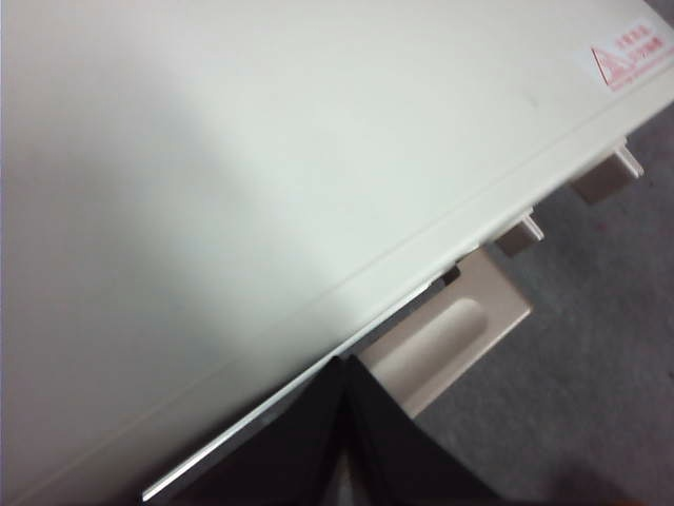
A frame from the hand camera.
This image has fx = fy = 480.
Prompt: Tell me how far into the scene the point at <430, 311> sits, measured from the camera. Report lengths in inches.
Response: The point at <430, 311> sits about 5.3 inches away.

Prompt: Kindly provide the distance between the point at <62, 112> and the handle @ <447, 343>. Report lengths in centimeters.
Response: Just about 11.3 centimeters.

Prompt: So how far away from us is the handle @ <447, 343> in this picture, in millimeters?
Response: It's 132 millimeters away.

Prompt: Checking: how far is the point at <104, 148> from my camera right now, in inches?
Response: 4.4 inches.

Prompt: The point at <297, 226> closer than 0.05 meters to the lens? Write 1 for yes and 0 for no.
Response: 0

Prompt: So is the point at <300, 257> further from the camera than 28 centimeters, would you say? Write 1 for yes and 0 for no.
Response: 0

